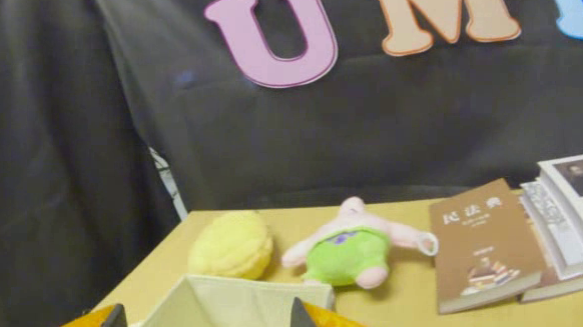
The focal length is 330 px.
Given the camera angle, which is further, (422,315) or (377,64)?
(377,64)

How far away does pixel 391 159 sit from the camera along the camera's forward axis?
814mm

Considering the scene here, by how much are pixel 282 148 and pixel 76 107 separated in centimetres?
58.7

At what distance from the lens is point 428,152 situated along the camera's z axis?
777 millimetres

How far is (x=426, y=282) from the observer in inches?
18.74

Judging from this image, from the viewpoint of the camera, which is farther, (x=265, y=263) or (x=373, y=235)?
(x=265, y=263)

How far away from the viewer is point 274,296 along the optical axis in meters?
0.35

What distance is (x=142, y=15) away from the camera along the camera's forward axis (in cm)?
81.6

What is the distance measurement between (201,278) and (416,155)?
0.62 m

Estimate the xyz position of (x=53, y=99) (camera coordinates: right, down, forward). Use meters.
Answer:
(-0.605, -0.208, 0.681)

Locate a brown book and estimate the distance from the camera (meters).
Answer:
(482, 245), 0.454 meters

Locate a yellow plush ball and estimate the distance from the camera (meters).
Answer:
[231, 245], 0.567 meters

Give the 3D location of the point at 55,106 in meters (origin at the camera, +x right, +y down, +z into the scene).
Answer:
(-0.602, -0.186, 0.687)

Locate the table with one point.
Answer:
(564, 324)

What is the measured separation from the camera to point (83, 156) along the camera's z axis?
75.8cm

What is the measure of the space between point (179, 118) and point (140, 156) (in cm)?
19.0

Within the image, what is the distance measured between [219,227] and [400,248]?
0.35 metres

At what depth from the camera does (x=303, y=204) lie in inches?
36.87

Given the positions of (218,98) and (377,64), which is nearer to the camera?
(377,64)

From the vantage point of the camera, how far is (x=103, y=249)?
77.5 centimetres
